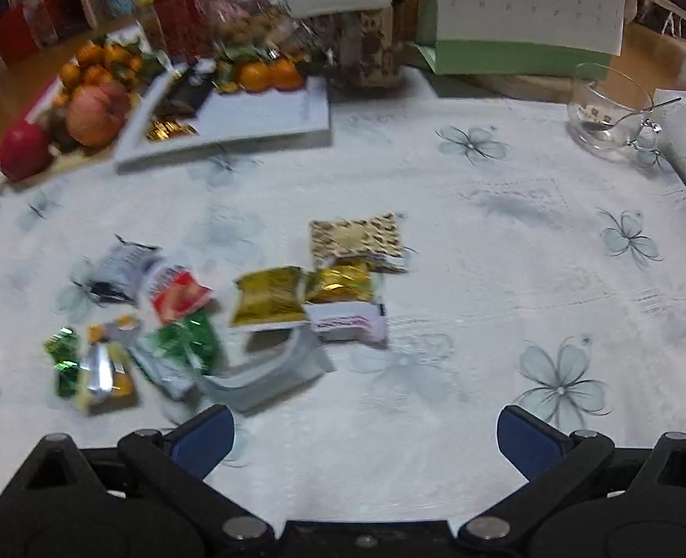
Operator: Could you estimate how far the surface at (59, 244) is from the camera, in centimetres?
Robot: 36.7
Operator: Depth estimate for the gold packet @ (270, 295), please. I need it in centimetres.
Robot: 27.9
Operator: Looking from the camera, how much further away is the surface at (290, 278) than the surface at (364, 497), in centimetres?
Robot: 6.2
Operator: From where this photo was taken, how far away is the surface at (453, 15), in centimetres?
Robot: 37.0
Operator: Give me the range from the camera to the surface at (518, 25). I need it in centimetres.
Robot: 37.8
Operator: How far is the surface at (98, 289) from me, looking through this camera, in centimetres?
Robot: 31.2
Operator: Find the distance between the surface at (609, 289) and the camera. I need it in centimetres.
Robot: 29.4
